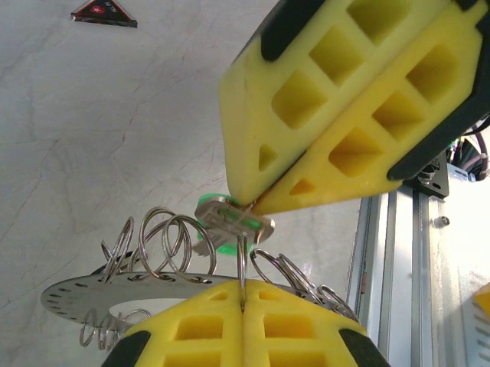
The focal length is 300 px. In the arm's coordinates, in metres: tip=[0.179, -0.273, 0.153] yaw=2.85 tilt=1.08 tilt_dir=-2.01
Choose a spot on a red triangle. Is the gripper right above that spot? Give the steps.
Red triangle: at (102, 11)
Spot straight below the gripper: (190, 347)
Error right in the image ≈ -0.136 m
Error up in the image ≈ 0.342 m
Image right, in the arm's axes = (cos(yaw), sin(yaw)) = (cos(2.85), sin(2.85)) = (-0.958, 0.287)
Image up, in the arm's axes = (-sin(yaw), cos(yaw)) = (-0.287, -0.958)
Move = error right × image right + error up × image up = -0.136 × (-0.958, 0.287) + 0.342 × (-0.287, -0.958) = (0.032, -0.367) m
New position = tip + move = (0.179, -0.273) + (0.032, -0.367) = (0.211, -0.640) m
Distance to move = √(0.032² + (-0.367)²) = 0.368 m
Lined up (within 0.02 m)? 0.368 ≥ 0.02, so no
